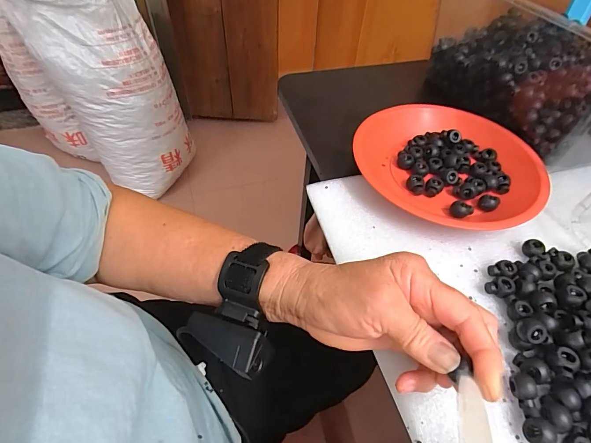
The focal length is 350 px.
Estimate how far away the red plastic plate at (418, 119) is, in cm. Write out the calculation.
Edge pixels: (353, 134), (548, 199)
True span ~ 23.2 cm
Span in the image = sqrt((548 - 353)**2 + (199 - 134)**2) = 206 px
Depth = focal length * true span / span in the image = 350 * 23.2 / 206 = 39.4 cm
